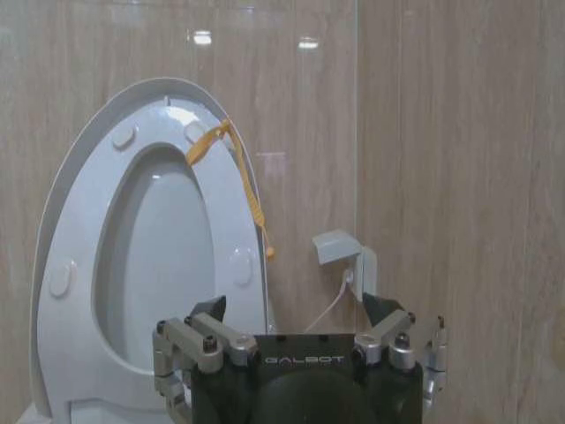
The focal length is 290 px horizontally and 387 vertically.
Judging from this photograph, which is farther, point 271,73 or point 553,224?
point 271,73

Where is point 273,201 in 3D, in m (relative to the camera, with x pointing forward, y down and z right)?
(0.837, -0.022, -0.034)

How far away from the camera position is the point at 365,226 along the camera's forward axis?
0.794m

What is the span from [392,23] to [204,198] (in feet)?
1.673

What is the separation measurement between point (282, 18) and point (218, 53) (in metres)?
0.201

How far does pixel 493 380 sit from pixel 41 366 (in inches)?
26.77

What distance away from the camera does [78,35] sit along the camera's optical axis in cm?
75.2

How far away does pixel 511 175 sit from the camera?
13.57 inches

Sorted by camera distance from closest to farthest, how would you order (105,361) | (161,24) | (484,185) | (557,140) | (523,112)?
(557,140)
(523,112)
(484,185)
(105,361)
(161,24)

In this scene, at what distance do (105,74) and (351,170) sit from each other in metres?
0.721

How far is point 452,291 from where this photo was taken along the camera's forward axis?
44.8 centimetres

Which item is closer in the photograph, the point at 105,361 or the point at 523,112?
the point at 523,112

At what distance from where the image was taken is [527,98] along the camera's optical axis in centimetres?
32.6

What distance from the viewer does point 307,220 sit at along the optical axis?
84.6 centimetres

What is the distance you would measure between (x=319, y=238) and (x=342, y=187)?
15.3 cm

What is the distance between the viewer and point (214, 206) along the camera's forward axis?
509 mm

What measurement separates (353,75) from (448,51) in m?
0.413

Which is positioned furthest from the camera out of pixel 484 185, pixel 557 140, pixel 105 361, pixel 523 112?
pixel 105 361

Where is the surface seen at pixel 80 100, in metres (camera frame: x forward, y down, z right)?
(0.756, -0.223, -0.550)

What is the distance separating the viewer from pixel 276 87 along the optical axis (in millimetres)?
827

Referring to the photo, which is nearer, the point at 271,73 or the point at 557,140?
the point at 557,140

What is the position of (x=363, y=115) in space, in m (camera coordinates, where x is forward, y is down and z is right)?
(0.816, -0.208, 0.226)

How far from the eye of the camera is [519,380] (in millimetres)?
333
